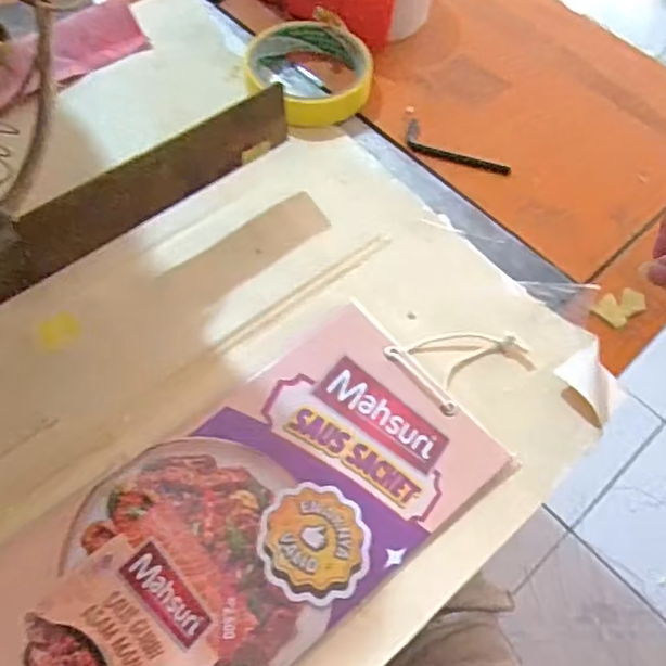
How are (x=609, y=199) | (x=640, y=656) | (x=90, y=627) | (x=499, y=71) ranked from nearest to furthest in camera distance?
(x=90, y=627)
(x=609, y=199)
(x=499, y=71)
(x=640, y=656)

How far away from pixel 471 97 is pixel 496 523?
1.018ft

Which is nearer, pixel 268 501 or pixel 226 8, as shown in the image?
pixel 268 501

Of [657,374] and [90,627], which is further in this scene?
[657,374]

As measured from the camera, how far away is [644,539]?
117.7cm

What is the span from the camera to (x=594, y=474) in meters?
1.222

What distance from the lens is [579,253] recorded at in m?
0.425

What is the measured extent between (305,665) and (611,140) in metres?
0.393

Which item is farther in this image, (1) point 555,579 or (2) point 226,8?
(1) point 555,579

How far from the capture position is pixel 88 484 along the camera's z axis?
329 mm

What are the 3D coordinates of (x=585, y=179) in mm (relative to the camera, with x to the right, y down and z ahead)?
(172, -105, 454)

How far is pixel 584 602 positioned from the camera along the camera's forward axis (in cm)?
109.2

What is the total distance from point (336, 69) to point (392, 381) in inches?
10.32

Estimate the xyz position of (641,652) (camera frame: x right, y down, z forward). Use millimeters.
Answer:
(493, 510, 1060)

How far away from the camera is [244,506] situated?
12.75 inches

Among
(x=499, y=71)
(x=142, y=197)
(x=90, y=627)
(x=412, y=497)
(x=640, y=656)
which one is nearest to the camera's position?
(x=90, y=627)

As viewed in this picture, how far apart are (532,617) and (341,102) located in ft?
3.010

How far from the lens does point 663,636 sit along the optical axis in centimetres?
107.7

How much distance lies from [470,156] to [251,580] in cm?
31.1

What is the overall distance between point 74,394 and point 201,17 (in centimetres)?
31.8

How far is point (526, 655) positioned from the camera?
103.4 cm

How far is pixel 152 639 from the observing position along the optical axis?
11.56 inches

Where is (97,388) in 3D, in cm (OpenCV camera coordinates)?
(-12.8, 3.0, 35.9)
